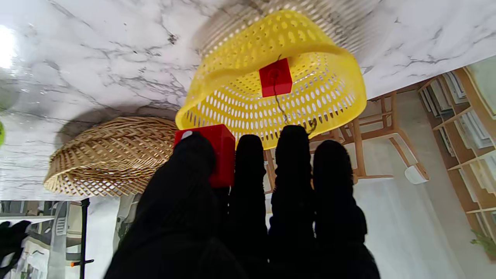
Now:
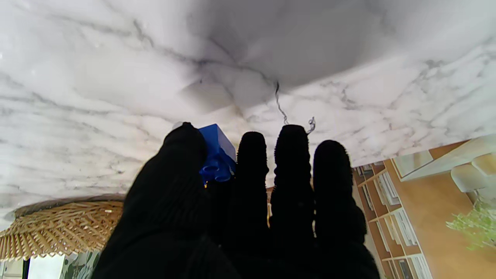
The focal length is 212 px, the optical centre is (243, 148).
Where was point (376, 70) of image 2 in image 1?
out of view
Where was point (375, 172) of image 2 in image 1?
[456, 111]
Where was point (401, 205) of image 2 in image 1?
[494, 147]
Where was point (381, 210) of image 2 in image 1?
[466, 155]
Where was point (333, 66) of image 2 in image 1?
out of view
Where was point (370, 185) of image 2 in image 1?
[450, 127]
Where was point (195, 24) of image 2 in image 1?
out of view
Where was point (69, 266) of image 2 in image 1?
[122, 222]
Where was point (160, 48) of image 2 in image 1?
out of view
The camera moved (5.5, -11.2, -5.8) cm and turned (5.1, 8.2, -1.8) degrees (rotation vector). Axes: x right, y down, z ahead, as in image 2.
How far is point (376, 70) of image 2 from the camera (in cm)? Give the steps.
Match in image 1: out of view, so can't triangulate
Estimated depth ≈ 13.9 cm
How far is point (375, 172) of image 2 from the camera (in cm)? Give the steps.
Match in image 1: (456, 111)
Lens distortion: small
Without the rotation = (456, 111) rotated by (-5.1, -8.2, 1.8) degrees = (401, 139)
Parallax in y = 139 − 172 = -33 px
Pixels from centre = 139 − 148 = -9 px
Depth = (focal length × move down − pixels from centre × move ahead) / parallax = (212 × (-11.2) − (-9) × (-5.8)) / (-33) = (-2374.4 − 52.2) / (-33) = -2426.6 / (-33) = 73.5 cm
